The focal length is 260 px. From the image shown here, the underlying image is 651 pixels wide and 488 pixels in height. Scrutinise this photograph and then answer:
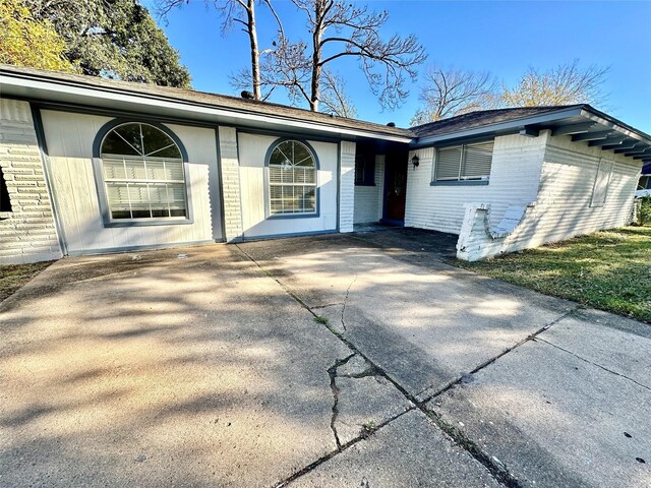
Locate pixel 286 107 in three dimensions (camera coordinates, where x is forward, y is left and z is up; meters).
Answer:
(8.18, 1.22, 4.25)

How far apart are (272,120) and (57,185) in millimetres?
4247

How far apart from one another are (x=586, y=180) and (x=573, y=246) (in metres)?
2.36

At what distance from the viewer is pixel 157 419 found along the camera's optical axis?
5.29 feet

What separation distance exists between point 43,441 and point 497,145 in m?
8.81

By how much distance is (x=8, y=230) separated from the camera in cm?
454

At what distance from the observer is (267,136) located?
6656mm

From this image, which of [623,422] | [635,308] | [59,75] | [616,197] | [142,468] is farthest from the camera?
[616,197]

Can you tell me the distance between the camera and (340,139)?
25.0 feet

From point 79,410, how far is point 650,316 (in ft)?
17.9

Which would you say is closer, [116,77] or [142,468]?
[142,468]

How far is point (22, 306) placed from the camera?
10.0 ft

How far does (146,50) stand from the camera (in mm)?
16891

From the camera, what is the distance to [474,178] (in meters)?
7.42

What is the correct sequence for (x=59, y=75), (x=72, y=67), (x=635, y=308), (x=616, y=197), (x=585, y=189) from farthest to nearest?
(x=72, y=67), (x=616, y=197), (x=585, y=189), (x=59, y=75), (x=635, y=308)

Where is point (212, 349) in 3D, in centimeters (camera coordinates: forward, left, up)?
(236, 102, -94)

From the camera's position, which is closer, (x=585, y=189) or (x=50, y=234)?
(x=50, y=234)

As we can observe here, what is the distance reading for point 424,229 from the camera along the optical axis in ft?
29.0

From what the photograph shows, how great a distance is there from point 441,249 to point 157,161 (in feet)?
21.8

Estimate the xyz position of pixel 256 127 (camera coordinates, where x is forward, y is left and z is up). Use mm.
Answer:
(6418, 1673, 2837)

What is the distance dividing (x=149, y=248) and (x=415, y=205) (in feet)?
25.8

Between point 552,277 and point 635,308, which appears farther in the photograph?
point 552,277

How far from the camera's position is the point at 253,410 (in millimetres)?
1706
